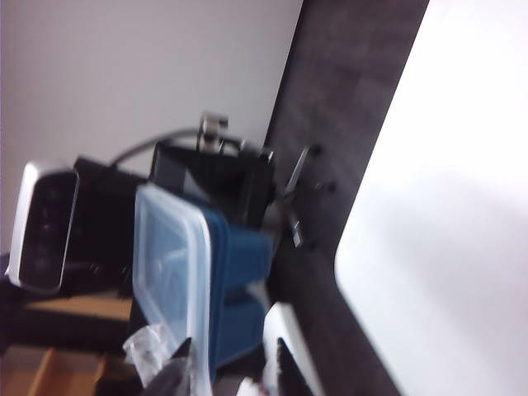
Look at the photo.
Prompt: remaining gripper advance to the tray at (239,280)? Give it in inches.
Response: About 1.6 inches, forward only.

